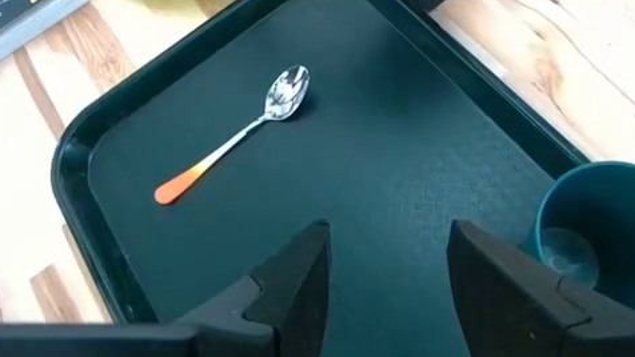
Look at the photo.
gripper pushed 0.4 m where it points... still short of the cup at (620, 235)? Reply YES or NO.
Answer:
NO
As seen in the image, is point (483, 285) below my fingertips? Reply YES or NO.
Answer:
YES.
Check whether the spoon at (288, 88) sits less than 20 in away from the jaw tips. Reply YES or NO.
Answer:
YES
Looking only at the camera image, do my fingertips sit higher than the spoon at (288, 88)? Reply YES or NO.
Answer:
NO.
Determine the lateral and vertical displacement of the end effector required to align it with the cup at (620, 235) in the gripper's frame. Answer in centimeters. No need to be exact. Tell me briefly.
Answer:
Shift 17 cm to the right and 8 cm down.
